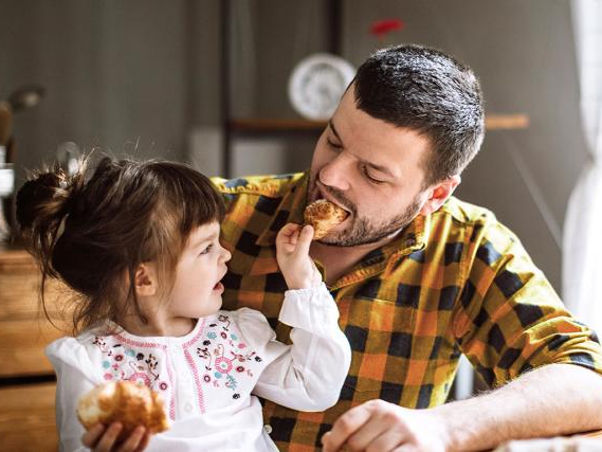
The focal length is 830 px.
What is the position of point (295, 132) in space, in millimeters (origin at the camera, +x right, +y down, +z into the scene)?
(-20, -358, 3184)

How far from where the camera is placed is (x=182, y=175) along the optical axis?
142 cm

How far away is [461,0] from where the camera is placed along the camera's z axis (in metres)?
2.93

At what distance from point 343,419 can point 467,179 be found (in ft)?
6.38

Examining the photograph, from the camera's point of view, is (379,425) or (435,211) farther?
(435,211)

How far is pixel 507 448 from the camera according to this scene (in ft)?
3.10

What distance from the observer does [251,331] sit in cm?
145

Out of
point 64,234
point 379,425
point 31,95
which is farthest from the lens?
point 31,95

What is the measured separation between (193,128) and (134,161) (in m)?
2.09

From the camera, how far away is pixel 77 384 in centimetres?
125

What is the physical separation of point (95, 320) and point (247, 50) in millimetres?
2372

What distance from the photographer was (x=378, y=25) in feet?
9.66

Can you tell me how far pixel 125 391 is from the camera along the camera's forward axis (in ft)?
3.57

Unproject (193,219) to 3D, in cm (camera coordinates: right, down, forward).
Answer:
(-18, -1, 137)

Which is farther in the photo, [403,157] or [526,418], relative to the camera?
[403,157]

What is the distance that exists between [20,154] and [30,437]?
117 centimetres

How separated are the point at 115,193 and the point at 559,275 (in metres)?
1.71

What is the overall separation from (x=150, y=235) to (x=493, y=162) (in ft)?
5.90

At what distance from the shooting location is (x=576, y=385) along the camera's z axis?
51.7 inches

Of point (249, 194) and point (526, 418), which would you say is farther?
point (249, 194)

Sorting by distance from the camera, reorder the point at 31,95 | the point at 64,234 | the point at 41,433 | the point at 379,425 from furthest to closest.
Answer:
the point at 31,95
the point at 41,433
the point at 64,234
the point at 379,425

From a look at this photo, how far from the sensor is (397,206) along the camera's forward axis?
155cm

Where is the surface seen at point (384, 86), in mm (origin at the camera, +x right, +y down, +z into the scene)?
(151, -252, 1495)
